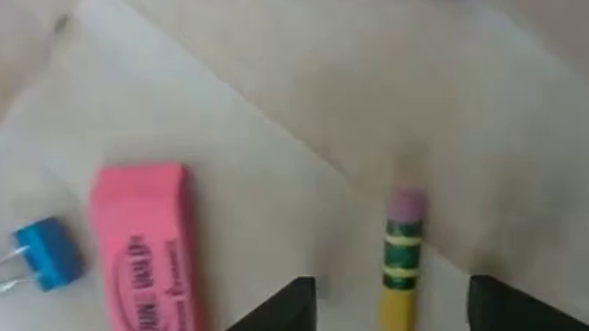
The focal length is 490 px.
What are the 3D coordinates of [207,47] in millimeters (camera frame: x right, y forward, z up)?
(-17, 104, 23)

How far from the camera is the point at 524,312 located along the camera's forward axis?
79 mm

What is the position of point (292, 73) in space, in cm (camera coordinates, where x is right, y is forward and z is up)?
(0.0, 10.1, 1.8)

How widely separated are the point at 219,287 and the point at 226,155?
29 millimetres

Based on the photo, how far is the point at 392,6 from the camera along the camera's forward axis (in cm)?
9.6

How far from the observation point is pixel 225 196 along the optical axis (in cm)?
10.6

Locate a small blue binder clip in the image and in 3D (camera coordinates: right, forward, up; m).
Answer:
(25, 257), at (-0.060, 0.116, -0.021)

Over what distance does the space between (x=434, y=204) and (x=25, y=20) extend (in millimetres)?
92

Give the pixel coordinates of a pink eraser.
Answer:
[141, 289]

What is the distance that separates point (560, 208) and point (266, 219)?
0.061 metres

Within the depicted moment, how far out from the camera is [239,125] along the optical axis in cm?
10.4

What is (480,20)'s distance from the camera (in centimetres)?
9.3

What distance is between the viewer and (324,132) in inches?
3.98

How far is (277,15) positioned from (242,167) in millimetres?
31

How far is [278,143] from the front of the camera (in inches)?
4.05

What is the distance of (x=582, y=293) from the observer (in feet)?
0.311
